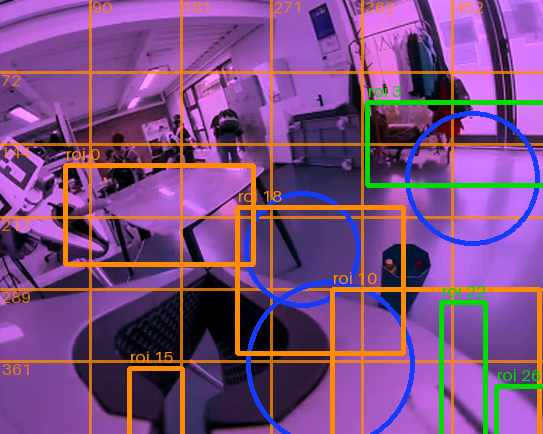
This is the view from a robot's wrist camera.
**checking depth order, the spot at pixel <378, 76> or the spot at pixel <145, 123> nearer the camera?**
the spot at pixel <378, 76>

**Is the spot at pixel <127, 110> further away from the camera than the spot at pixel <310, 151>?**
yes

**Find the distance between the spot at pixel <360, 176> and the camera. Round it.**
2.4 m

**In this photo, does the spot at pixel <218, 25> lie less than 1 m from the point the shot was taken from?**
no

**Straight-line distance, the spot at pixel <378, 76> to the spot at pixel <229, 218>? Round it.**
2.5 m

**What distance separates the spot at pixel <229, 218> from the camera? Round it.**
2.3 m

